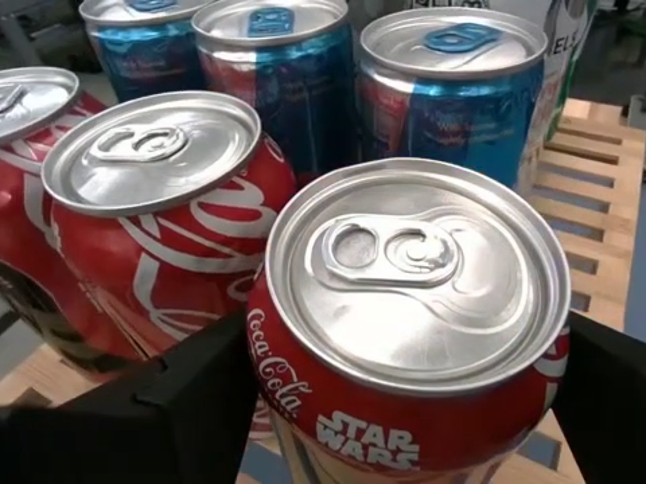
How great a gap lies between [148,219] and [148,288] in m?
0.018

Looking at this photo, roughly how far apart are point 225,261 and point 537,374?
0.244ft

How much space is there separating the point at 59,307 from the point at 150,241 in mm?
69

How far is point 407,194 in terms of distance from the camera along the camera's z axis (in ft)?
0.317

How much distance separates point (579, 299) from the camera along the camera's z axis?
225 mm

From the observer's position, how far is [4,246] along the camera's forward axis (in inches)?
5.17

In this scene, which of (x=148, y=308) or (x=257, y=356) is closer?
(x=257, y=356)

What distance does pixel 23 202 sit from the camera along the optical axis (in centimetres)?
12.7

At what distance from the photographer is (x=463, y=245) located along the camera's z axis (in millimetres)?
86

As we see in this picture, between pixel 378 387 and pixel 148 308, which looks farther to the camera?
pixel 148 308

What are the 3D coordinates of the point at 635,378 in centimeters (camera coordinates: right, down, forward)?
(5.1, 2.2, 6.6)

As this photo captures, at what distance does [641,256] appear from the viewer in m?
0.420

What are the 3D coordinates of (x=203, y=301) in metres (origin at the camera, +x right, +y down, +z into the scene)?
(-0.030, 0.015, 0.115)

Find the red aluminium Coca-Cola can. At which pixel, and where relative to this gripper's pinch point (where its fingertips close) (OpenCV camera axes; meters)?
(412, 323), offset (-0.003, -0.006, -0.033)

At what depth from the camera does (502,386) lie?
0.234 ft

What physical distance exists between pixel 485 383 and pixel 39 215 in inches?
4.99

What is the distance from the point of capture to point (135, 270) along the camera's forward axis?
0.358ft
